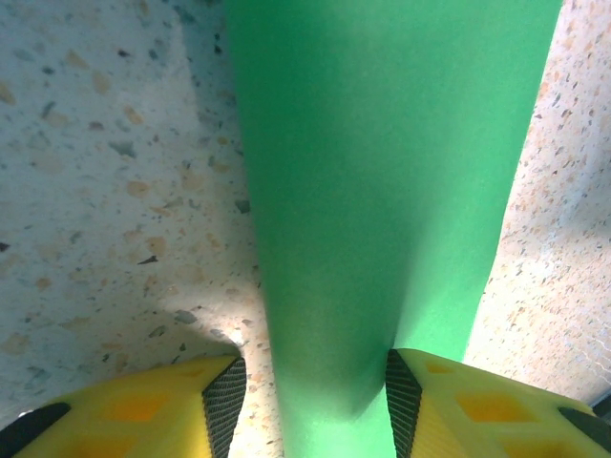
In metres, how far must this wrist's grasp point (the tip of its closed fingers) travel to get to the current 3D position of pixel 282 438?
0.040

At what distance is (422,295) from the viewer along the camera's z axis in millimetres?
106

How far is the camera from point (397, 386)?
8.3cm

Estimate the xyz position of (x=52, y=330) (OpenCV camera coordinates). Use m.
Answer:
(-0.044, 0.018, 0.064)

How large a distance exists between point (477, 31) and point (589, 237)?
13.5 cm

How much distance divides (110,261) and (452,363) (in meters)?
0.070

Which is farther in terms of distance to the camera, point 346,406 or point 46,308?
point 346,406

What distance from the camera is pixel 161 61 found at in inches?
2.10

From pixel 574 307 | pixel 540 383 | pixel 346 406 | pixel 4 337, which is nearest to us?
pixel 4 337

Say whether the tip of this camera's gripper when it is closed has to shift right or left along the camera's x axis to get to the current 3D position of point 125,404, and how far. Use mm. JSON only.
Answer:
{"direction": "left", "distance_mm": 33}

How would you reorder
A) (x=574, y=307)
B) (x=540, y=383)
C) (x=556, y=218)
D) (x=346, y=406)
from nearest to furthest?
(x=346, y=406)
(x=556, y=218)
(x=574, y=307)
(x=540, y=383)

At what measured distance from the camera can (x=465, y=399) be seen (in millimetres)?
66

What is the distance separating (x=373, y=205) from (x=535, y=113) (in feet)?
0.210

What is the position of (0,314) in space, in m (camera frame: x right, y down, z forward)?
(-0.049, 0.014, 0.059)

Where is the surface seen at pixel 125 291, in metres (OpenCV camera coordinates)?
(-0.033, 0.011, 0.067)

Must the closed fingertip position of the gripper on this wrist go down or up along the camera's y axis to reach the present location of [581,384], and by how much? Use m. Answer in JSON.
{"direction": "down", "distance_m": 0.094}

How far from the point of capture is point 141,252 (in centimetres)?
6.5

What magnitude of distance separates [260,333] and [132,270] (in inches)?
1.40

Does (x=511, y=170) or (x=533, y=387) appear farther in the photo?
(x=511, y=170)

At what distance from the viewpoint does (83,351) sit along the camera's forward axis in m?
0.069

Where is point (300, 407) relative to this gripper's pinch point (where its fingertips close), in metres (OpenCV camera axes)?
(-0.003, 0.014, 0.007)

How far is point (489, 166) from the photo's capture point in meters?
0.100

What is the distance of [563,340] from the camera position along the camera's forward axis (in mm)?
219

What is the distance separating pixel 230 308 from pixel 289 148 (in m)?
0.039

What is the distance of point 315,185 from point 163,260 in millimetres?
31

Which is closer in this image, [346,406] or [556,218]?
[346,406]

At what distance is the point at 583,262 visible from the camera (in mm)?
176
